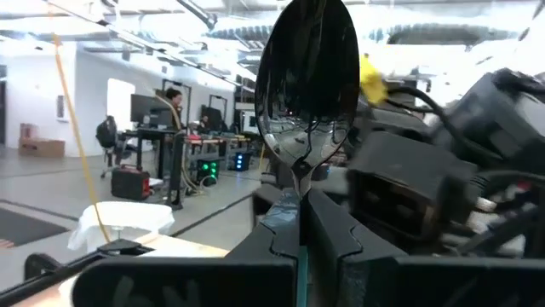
If you stretched a string from the point at (307, 137) straight to the point at (364, 154), how long would it be, in m? Format: JSON
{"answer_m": 0.07}
Please determine whether the point at (17, 171) is closer to the camera than the point at (25, 111). Format: JSON
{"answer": true}
For this photo, is the point at (183, 19) or the point at (237, 107) closer to the camera? Format: JSON
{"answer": "point at (183, 19)"}
How far into the scene is the point at (364, 154), counting from the camera, in m? Format: JSON
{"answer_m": 0.15}
Let me check the distance from the point at (25, 111) to the point at (183, 19). In m, please. Format: JSON
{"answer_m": 3.37}
depth from camera for the point at (262, 28)
In m, please. Format: JSON
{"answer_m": 4.08}
